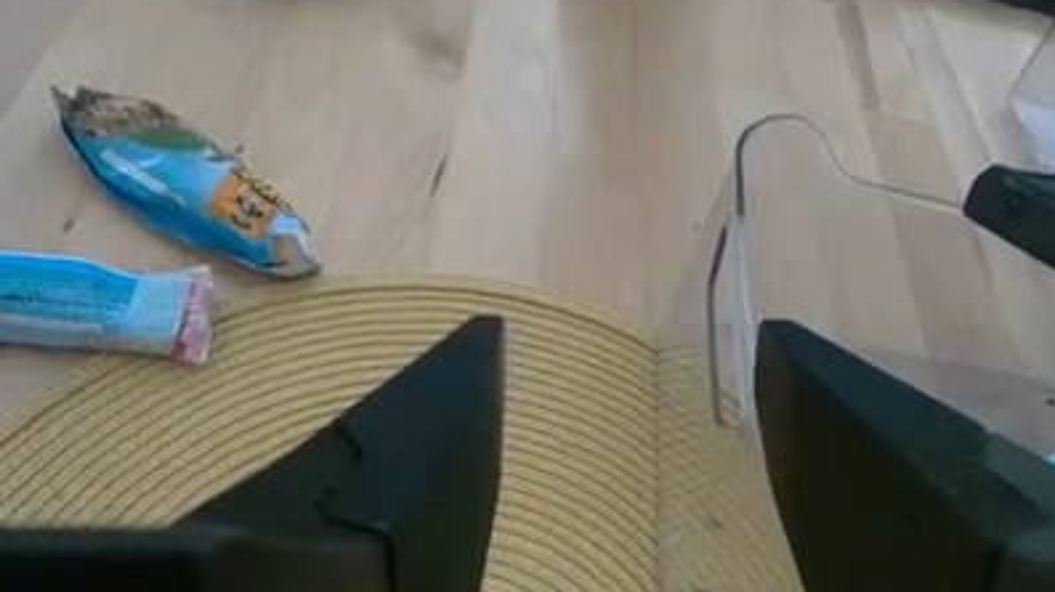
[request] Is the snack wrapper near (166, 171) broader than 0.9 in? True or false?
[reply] true
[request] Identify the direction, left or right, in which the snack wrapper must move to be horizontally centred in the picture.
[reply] right
